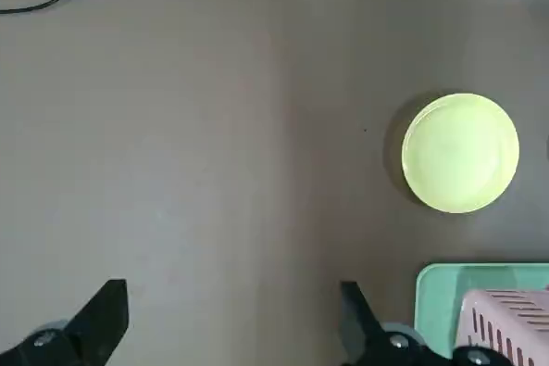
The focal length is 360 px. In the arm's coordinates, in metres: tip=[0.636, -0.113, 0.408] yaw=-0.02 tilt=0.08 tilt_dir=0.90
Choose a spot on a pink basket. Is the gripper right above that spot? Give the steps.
Pink basket: pixel (506, 321)
Where the gripper would land: (241, 185)
Offset right in the image ~ 0.296 m
Offset up in the image ~ -0.135 m
Image right, in the arm's axes = (cos(yaw), sin(yaw)) = (cos(-0.02), sin(-0.02)) = (1.000, -0.020)
Image up, in the arm's axes = (-sin(yaw), cos(yaw)) = (0.020, 1.000)
Move = offset right * image right + offset up * image up = 0.296 * (1.000, -0.020) + (-0.135) * (0.020, 1.000) = (0.293, -0.141) m
Target = tip + move = (0.636, -0.113) + (0.293, -0.141) = (0.929, -0.254) m
Distance to move = sqrt(0.293**2 + (-0.141)**2) = 0.325 m
Lined up (within 0.02 m)? 0.325 >= 0.02, so no
